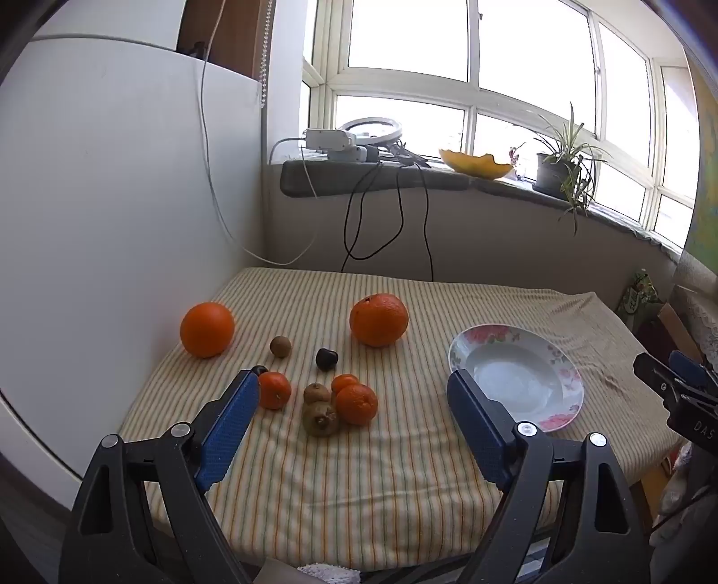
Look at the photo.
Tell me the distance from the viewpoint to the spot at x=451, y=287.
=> Estimated at 476 millimetres.
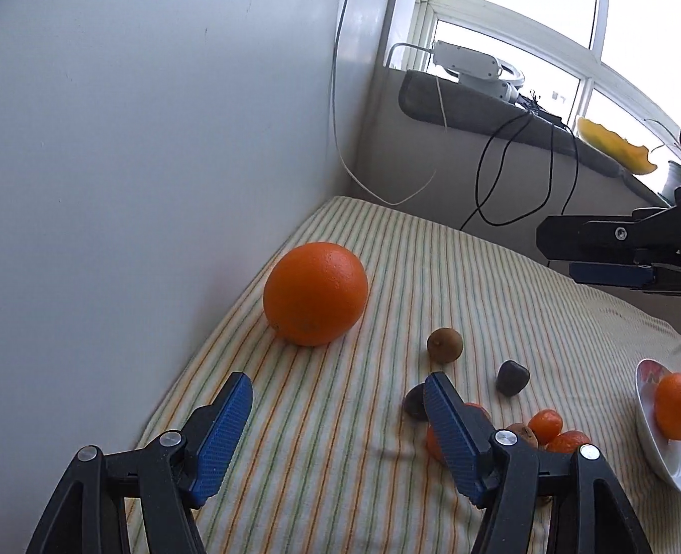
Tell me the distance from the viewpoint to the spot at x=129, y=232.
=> Estimated at 102 millimetres.
